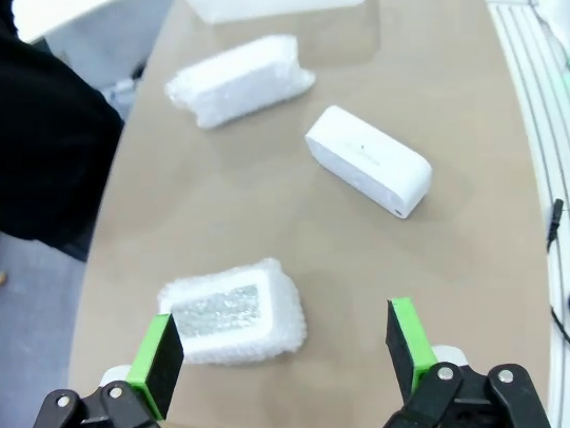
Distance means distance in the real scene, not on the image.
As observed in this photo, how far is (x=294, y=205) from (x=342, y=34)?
0.286 meters

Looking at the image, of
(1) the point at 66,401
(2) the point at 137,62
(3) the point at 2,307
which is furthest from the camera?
(2) the point at 137,62

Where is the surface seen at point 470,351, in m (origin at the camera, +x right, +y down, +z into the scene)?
(0.189, 0.140, 0.342)

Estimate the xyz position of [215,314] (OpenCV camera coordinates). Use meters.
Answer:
(-0.068, 0.099, 0.363)

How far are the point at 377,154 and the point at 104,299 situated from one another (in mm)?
397

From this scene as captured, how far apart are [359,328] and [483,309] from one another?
0.435 feet

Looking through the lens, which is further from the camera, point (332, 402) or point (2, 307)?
point (2, 307)

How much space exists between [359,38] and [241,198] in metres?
0.299

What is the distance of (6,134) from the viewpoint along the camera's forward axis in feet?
1.587

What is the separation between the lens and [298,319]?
0.360 m

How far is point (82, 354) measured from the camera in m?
0.455

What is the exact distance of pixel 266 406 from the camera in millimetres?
376

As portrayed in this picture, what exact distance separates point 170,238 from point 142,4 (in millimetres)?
2112

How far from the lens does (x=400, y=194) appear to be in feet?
1.163

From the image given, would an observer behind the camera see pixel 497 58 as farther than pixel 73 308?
No

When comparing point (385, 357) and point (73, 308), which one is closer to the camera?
point (385, 357)

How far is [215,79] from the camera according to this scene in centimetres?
45.8

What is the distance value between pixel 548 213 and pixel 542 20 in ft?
1.486

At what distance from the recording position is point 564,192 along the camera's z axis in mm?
488

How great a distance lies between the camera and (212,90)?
1.516ft

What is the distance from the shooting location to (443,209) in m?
0.405

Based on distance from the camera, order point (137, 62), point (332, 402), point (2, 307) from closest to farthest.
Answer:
1. point (332, 402)
2. point (2, 307)
3. point (137, 62)

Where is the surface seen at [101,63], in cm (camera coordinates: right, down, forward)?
(-122.5, -100.4, 222.6)
